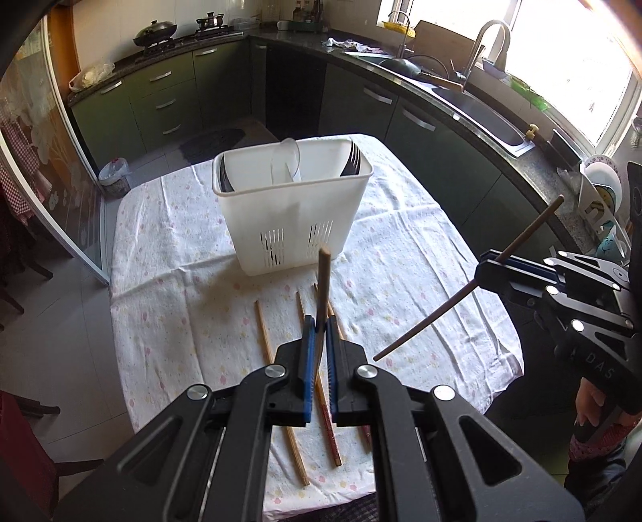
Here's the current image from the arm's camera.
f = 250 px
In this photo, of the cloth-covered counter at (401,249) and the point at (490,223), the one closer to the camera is the cloth-covered counter at (401,249).
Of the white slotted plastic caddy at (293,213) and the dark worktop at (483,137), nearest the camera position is the white slotted plastic caddy.
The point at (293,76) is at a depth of 1016 millimeters.
